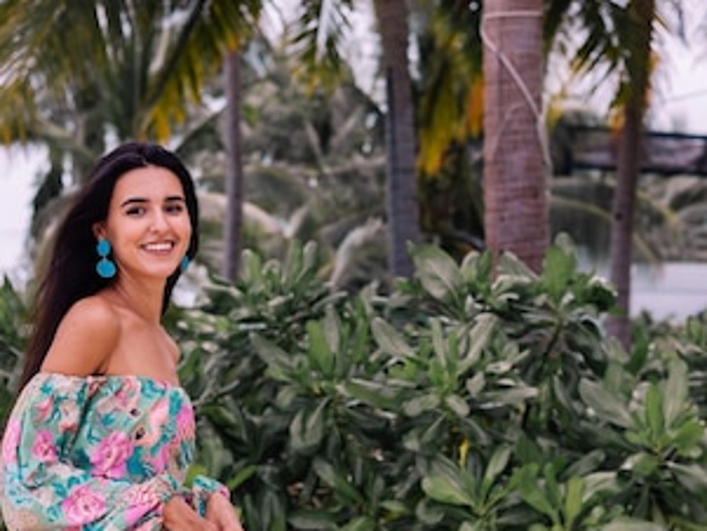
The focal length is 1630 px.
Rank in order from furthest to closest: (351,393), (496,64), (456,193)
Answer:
1. (456,193)
2. (496,64)
3. (351,393)

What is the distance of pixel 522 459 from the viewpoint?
16.9 ft

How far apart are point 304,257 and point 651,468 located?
143 cm

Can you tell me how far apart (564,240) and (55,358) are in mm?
3198

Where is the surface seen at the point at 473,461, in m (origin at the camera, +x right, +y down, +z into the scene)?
(0.39, 0.64, 5.30)

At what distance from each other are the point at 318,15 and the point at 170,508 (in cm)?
1246

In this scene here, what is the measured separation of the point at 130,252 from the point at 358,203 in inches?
975

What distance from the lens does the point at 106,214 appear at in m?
2.70

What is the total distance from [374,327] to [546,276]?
0.69 m

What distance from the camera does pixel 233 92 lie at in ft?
63.5

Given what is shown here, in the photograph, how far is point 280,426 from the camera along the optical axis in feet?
17.8

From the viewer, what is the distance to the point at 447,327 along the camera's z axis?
18.4 ft

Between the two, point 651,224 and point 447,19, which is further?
point 651,224

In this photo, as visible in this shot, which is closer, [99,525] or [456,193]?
[99,525]

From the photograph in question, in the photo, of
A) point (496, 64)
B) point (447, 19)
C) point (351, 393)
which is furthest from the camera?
point (447, 19)

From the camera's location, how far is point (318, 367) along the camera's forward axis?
208 inches

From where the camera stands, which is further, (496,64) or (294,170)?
(294,170)

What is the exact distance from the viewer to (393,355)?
539cm

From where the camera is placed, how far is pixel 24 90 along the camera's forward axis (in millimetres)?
11859

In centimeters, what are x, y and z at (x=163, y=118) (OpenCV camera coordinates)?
(-168, -129, 1454)

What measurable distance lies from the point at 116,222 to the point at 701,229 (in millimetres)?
30512

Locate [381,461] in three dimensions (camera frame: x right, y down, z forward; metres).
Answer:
(0.09, 0.66, 5.45)

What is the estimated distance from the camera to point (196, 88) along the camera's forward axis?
1394 centimetres
